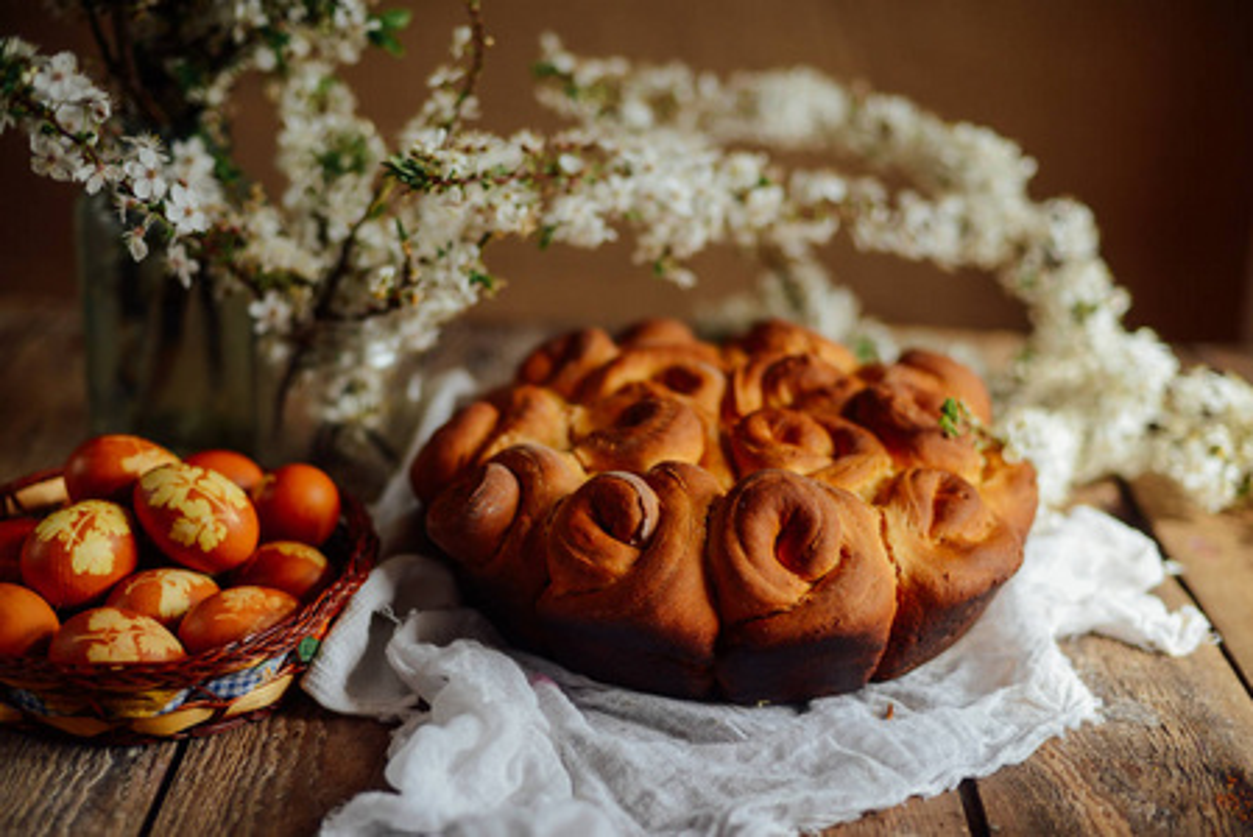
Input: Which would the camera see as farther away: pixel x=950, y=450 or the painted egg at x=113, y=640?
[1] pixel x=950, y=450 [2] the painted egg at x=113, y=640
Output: [1]
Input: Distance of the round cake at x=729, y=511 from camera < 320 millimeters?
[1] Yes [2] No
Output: [2]
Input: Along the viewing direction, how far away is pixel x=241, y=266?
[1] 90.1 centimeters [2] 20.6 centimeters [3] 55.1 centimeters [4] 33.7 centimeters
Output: [1]
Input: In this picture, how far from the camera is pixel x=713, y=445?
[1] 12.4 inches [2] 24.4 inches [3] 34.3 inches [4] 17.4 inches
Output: [3]
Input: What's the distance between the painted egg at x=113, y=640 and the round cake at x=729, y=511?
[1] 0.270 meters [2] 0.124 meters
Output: [1]
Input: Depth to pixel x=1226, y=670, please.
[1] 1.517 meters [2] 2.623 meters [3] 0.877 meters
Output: [3]
